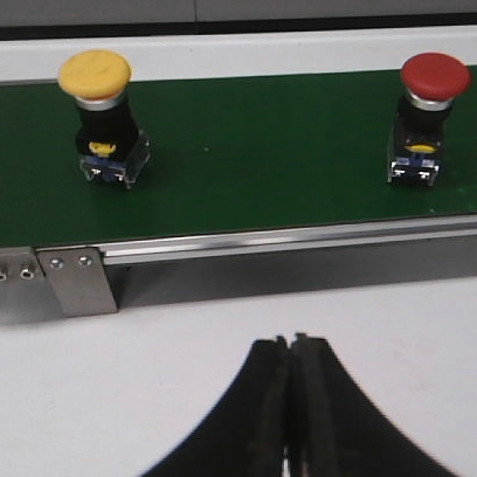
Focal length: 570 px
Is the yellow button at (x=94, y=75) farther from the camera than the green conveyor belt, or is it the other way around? the green conveyor belt
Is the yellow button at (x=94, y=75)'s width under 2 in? yes
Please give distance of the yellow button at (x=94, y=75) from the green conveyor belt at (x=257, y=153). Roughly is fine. 4 in
